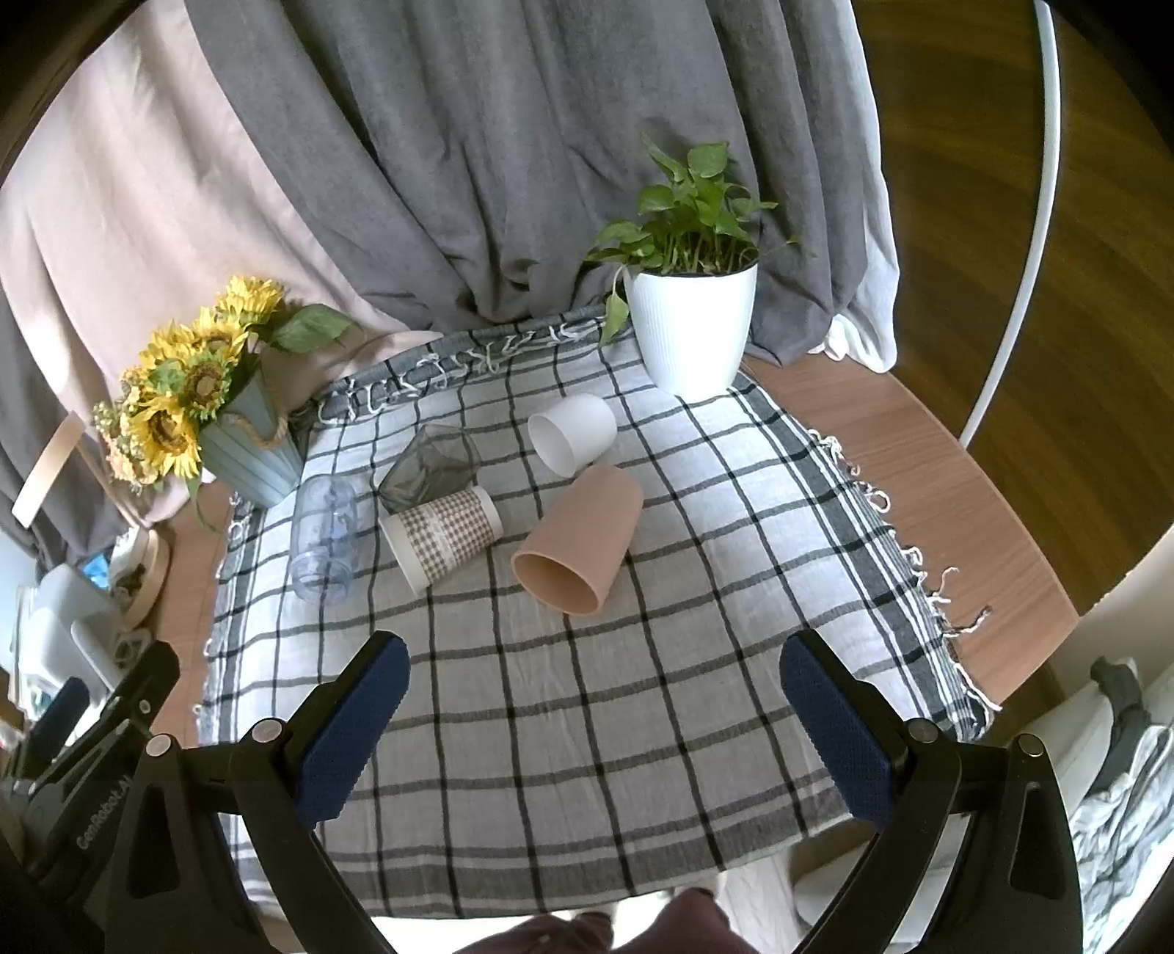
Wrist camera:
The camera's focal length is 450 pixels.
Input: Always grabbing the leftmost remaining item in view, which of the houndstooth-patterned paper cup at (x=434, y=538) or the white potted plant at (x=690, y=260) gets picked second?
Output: the white potted plant
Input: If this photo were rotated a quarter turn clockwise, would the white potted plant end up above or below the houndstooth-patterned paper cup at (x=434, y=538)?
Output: below
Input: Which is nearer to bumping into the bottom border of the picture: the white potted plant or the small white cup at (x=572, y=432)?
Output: the small white cup
